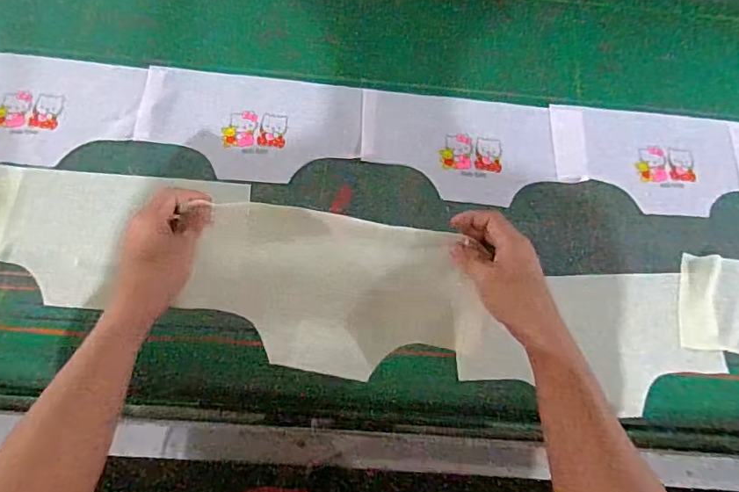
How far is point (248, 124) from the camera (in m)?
0.67
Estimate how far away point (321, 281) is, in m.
0.49
